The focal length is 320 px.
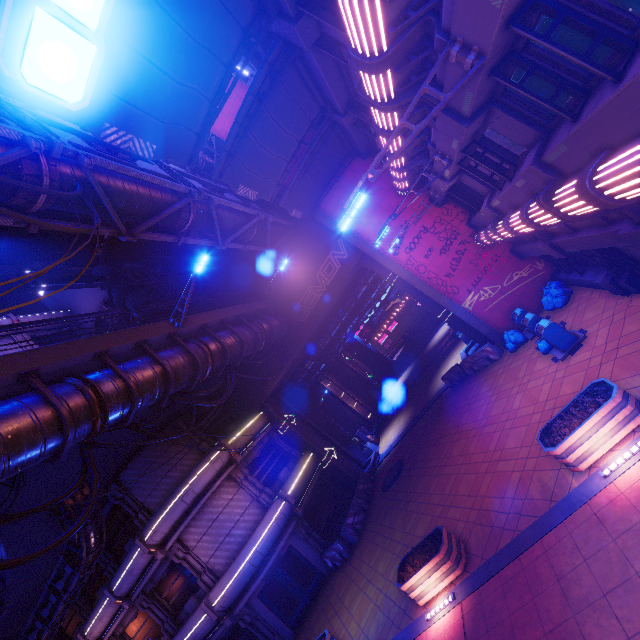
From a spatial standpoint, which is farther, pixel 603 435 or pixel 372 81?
pixel 603 435

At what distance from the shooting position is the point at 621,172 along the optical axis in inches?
172

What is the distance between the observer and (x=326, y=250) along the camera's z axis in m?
20.4

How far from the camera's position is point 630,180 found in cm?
436

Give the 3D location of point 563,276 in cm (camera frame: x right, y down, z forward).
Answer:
(1087, -194, 1428)

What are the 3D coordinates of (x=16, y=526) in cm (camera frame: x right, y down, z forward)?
(-1217, 828, 1284)

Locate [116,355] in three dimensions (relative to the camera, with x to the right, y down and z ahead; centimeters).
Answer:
(-688, 120, 1082)

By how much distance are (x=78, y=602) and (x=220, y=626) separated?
11.4 metres

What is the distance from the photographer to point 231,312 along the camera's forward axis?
55.8 ft

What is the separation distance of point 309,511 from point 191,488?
25.3 feet

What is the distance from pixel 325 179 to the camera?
1683cm

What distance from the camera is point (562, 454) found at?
302 inches

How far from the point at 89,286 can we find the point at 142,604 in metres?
19.0

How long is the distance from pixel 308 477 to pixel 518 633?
15894 millimetres

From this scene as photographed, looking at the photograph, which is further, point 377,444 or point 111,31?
point 377,444

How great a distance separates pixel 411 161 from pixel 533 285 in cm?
910

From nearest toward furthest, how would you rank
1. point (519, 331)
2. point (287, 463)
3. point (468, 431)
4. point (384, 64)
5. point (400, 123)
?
1. point (400, 123)
2. point (384, 64)
3. point (468, 431)
4. point (519, 331)
5. point (287, 463)

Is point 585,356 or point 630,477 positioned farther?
point 585,356

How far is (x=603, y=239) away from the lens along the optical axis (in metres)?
8.05

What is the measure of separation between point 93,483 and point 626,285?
16.8 meters

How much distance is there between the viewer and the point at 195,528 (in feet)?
56.1

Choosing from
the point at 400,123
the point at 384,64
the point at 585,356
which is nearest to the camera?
the point at 400,123

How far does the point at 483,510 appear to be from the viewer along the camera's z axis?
9898 millimetres
